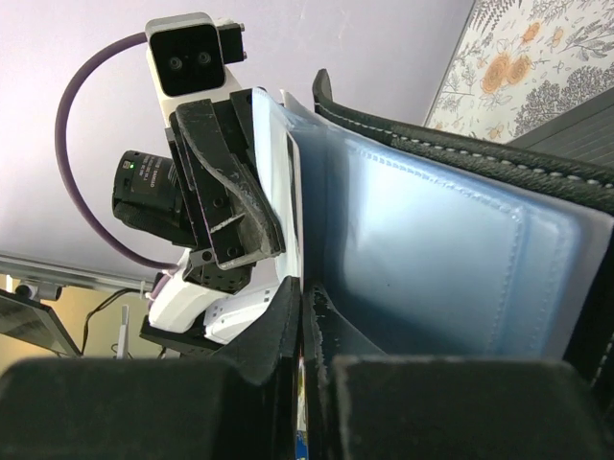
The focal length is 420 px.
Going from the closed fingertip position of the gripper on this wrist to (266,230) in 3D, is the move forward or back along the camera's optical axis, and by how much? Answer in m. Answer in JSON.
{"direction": "forward", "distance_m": 0.030}

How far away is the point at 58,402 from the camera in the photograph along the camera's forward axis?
32 mm

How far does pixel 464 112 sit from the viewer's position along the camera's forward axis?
1.716ft

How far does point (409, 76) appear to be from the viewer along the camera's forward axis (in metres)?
0.688

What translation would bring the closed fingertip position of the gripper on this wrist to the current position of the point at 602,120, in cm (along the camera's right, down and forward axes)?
(14.8, -7.4, 5.5)

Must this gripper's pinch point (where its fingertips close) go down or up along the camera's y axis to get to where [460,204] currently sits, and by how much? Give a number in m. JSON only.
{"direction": "up", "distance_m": 0.025}

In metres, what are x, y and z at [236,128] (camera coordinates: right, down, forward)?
(-0.041, -0.058, 0.241)

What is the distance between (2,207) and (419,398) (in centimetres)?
87.0

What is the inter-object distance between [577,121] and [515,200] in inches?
7.30

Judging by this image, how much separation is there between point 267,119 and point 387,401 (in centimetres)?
14.0

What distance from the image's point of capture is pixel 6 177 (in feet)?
2.271

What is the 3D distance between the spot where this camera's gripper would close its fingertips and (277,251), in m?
0.030

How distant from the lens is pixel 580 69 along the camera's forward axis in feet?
1.164

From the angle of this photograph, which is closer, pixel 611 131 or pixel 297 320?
pixel 297 320

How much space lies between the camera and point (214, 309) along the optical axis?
560mm

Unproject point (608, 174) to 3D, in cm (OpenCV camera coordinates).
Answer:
(4.8, -0.9, 6.6)

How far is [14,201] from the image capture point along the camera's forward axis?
0.711 metres

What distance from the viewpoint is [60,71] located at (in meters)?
0.632

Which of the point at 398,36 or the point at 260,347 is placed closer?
the point at 260,347

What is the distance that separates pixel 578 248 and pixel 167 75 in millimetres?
249

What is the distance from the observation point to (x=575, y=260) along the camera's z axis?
69 mm

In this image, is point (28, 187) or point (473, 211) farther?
point (28, 187)

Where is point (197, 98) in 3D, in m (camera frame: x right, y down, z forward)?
(-0.071, -0.085, 0.269)

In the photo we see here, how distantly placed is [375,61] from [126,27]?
38.6 centimetres

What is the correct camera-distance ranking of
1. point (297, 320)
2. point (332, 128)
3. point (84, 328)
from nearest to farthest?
1. point (297, 320)
2. point (332, 128)
3. point (84, 328)

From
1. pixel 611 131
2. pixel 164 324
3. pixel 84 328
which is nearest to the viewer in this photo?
pixel 611 131

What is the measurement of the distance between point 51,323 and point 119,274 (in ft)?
0.485
